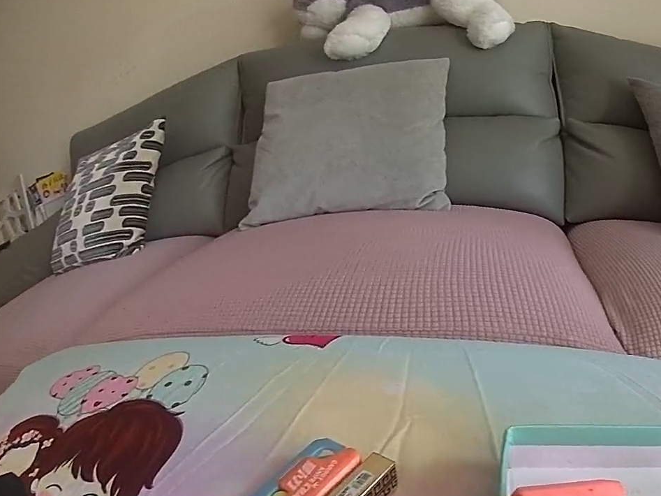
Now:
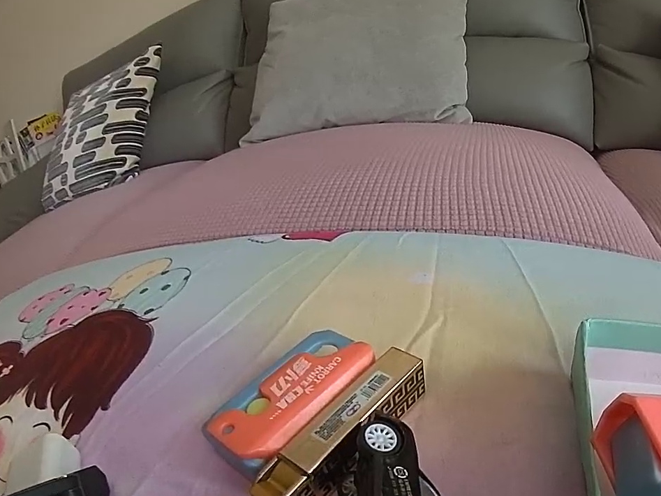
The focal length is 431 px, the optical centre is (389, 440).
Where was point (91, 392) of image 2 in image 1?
[133, 471]
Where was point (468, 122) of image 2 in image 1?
[446, 208]
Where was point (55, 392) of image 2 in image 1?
[100, 468]
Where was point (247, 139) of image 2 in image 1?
[246, 222]
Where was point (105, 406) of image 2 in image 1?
[148, 485]
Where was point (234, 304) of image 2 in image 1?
[248, 405]
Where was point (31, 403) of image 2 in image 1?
[78, 475]
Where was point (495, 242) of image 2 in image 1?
[457, 348]
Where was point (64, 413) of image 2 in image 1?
[111, 487]
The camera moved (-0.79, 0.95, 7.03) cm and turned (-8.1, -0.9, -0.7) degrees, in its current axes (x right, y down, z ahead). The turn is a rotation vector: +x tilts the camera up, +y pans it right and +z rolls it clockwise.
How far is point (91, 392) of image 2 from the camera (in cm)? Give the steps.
Match in image 1: (133, 471)
Lens distortion: too large to triangulate
Depth ≈ 20.2 cm
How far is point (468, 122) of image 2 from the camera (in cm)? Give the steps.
Match in image 1: (446, 208)
Lens distortion: too large to triangulate
Depth ≈ 55.1 cm
